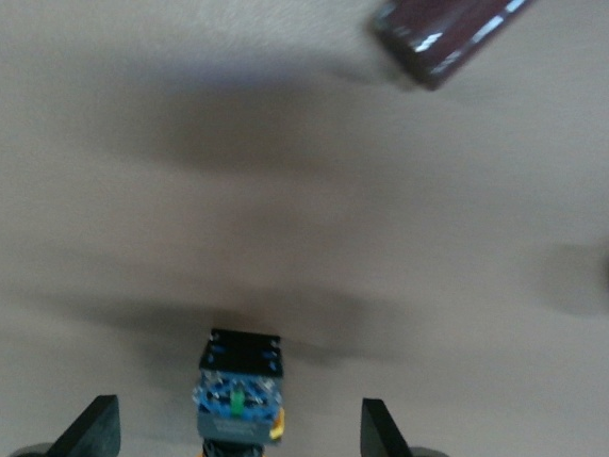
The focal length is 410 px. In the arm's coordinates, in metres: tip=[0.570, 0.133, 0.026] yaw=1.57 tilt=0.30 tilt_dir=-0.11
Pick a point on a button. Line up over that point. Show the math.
Button: at (237, 420)
Where the gripper would land: (245, 394)
Error right in the picture: about -0.004 m
Error up in the picture: about -0.013 m
Picture right, in the arm's axes = (cos(yaw), sin(yaw)) = (cos(1.57), sin(1.57)) = (0.001, 1.000)
Picture up, in the arm's axes = (-sin(yaw), cos(yaw)) = (-1.000, 0.001)
Move = error right * picture right + error up * picture up = -0.004 * (0.001, 1.000) + (-0.013) * (-1.000, 0.001) = (0.013, -0.004) m
Goal = tip + move = (0.570, 0.133) + (0.013, -0.004) = (0.583, 0.129) m
Length of the move = sqrt(0.013^2 + (-0.004)^2) = 0.014 m
Already lined up (within 0.02 m)? 0.014 < 0.02, so yes
